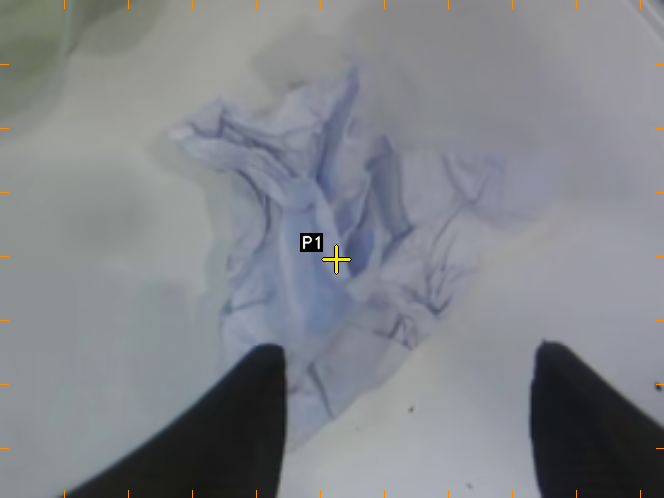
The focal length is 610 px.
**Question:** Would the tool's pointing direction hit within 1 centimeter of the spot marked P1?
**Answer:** No.

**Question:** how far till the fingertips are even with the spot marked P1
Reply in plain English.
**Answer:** 4.4 centimeters or so.

